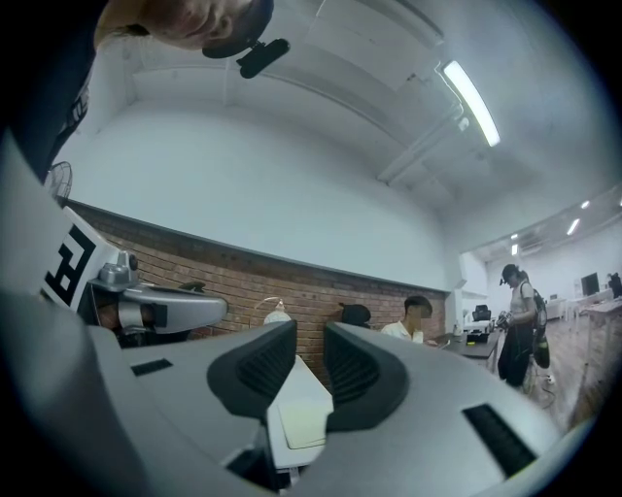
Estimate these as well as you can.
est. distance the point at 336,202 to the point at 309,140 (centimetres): 85
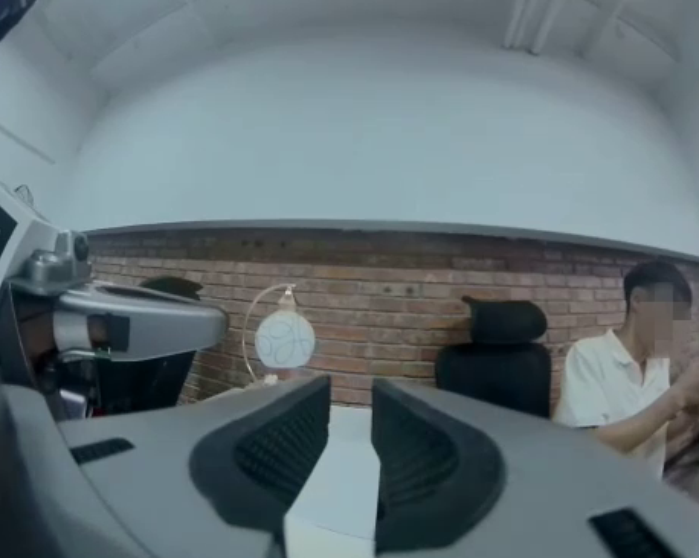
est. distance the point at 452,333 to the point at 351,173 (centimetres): 72
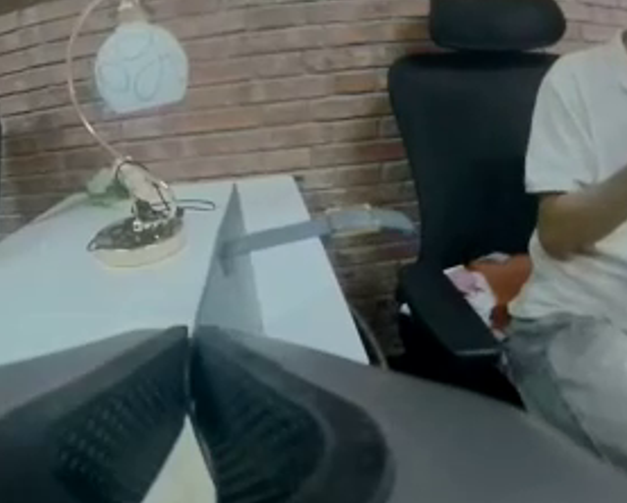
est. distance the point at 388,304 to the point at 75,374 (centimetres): 109
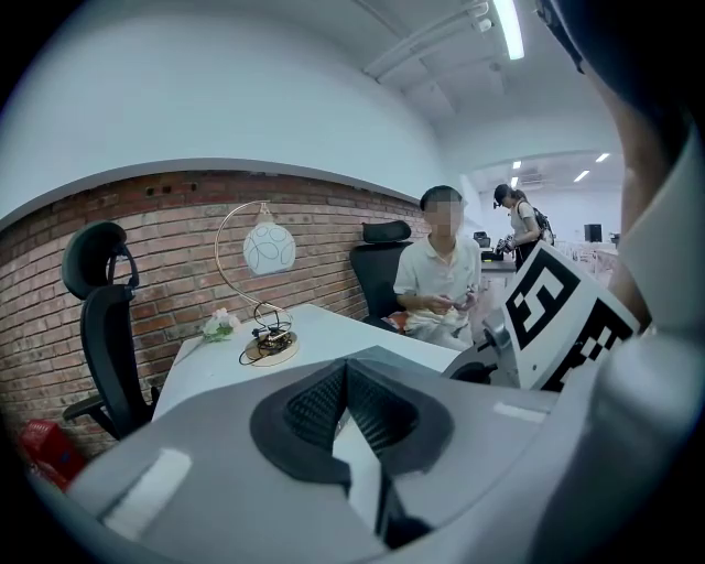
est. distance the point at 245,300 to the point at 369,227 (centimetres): 81
